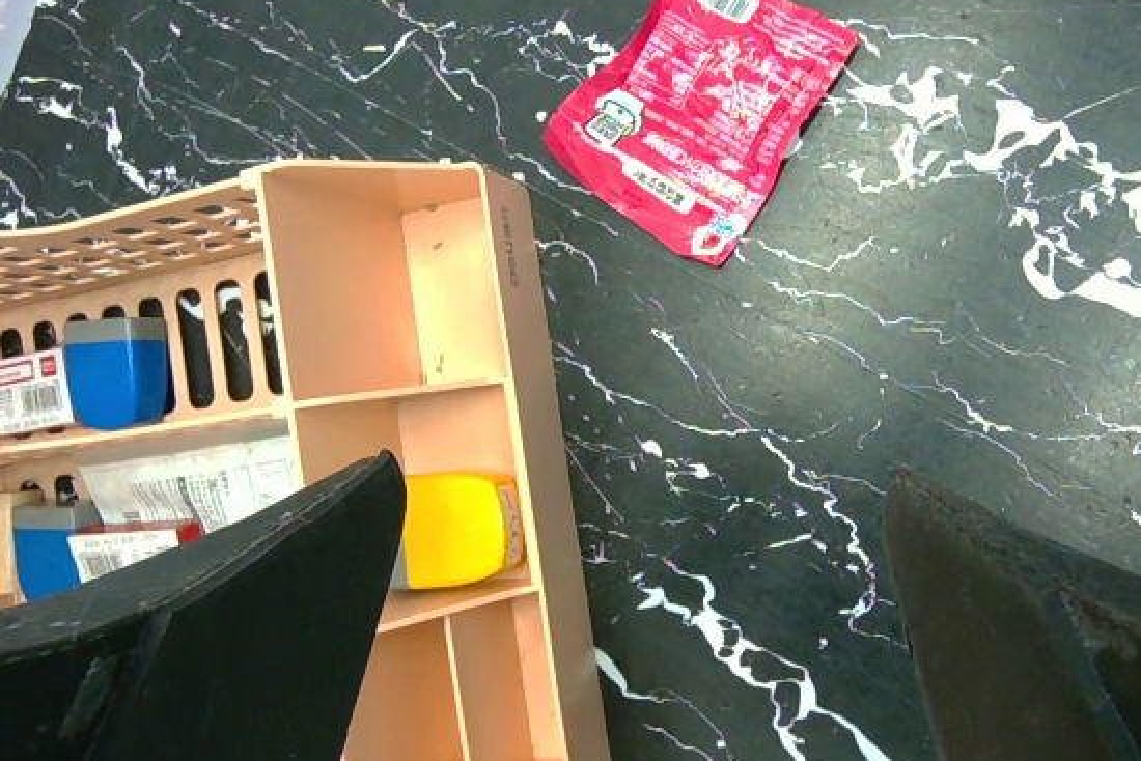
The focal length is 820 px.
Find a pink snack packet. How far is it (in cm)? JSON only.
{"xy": [679, 131], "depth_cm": 31.9}
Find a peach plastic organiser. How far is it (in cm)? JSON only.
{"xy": [399, 270], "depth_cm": 35.1}
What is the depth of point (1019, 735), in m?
0.094
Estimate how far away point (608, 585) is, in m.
0.340
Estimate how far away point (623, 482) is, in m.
0.337
